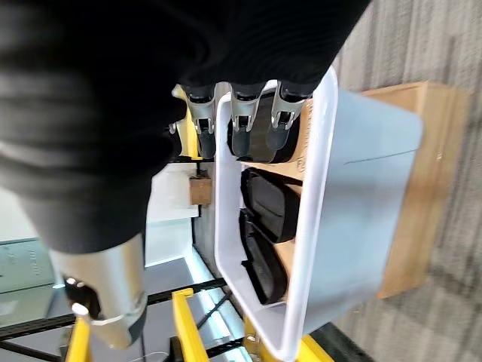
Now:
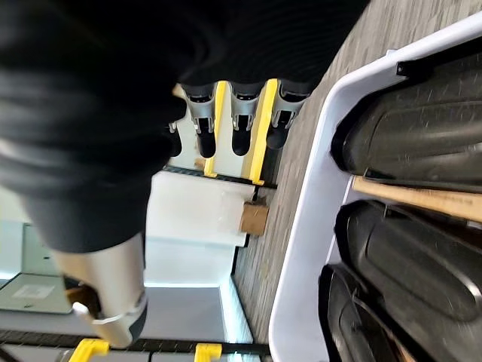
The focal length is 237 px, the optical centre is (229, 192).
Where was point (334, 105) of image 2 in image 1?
[223, 112]
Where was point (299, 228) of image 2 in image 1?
[220, 191]
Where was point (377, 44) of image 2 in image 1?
hidden
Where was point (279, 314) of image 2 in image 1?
[220, 246]
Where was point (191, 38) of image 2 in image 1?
on the gripper
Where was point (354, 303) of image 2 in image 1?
[252, 224]
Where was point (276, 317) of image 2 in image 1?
[218, 248]
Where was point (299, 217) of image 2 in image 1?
[219, 184]
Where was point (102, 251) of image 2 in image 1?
on the gripper
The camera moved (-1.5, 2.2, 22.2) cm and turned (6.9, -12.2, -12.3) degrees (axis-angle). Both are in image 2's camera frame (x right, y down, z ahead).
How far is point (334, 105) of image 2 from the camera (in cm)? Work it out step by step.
Same point in image 1: (223, 112)
Lens distortion: small
Without the rotation = (223, 112) rotated by (-6.9, 12.2, 12.3) degrees = (287, 147)
Parallax in x = 287 - 334 = -47 px
Pixels from centre = 287 - 229 = 58 px
Depth = (focal length * move right - pixels from centre * move ahead) / parallax = (237 * (-1.5) - 58 * 22.2) / (-47) = (-355.5 - 1287.6) / (-47) = -1643.1 / (-47) = 35.0 cm
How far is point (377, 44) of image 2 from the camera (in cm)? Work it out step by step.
Same point in image 1: hidden, so can't triangulate
Estimated depth ≈ 84.0 cm
